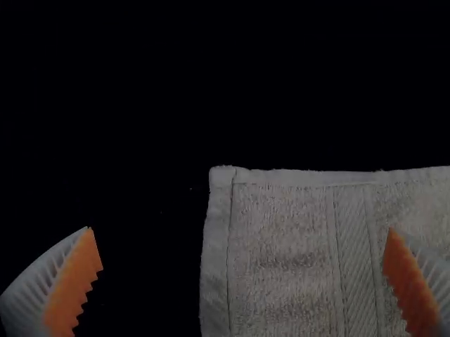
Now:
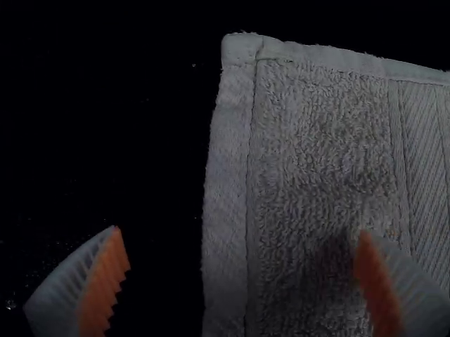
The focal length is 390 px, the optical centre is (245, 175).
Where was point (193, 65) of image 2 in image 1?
[190, 189]
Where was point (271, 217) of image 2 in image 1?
[242, 284]
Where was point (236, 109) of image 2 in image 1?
[219, 218]
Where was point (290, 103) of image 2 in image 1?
[254, 212]
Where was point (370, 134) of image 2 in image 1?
[311, 227]
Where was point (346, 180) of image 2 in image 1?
[293, 258]
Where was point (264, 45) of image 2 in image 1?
[236, 174]
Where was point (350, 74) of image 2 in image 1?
[297, 187]
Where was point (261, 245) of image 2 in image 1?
[237, 301]
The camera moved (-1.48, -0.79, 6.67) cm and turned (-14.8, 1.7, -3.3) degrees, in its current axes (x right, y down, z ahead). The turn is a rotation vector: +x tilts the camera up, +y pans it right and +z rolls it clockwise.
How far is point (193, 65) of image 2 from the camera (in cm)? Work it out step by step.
Same point in image 1: (190, 189)
Lens distortion: too large to triangulate
Estimated depth ~ 12.6 cm
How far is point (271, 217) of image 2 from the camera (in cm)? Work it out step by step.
Same point in image 1: (242, 284)
Lens distortion: small
With the camera's turn undone = (242, 284) rotated by (14.8, -1.7, 3.3) degrees = (227, 180)
Parallax in x = 227 - 271 = -44 px
Pixels from centre = 227 - 245 = -18 px
Depth = (focal length * move right - pixels from centre * move ahead) / parallax = (390 * (-1.48) - (-18) * 6.67) / (-44) = (-577.2 - (-120.06)) / (-44) = -457.14 / (-44) = 10.4 cm
